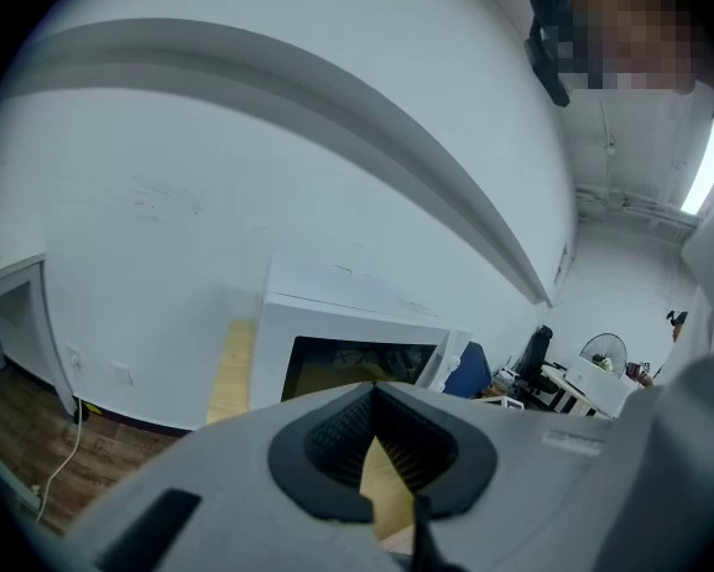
Between point x=333, y=160 and point x=477, y=266, the greater distance from the camera belongs to point x=477, y=266.
Between point x=331, y=318 and point x=238, y=224, the greater distance from the camera belongs to point x=238, y=224.
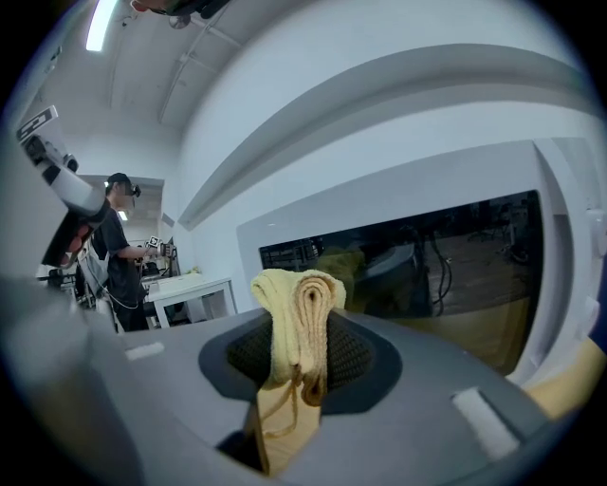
Between point x=267, y=322 and point x=315, y=160, the greater distance from the camera belongs to point x=315, y=160.
Between point x=341, y=239 and point x=348, y=128, the greater distance from the camera belongs to point x=348, y=128.
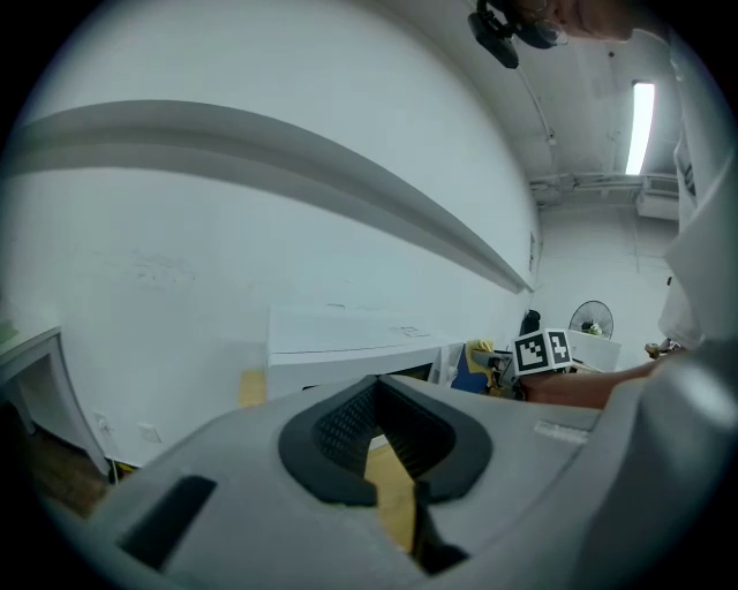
Between point x=517, y=304 and point x=489, y=229, the greater distance from the camera belongs to point x=517, y=304.
Between point x=527, y=305 and point x=490, y=284, the greater distance from the camera belongs to point x=527, y=305.
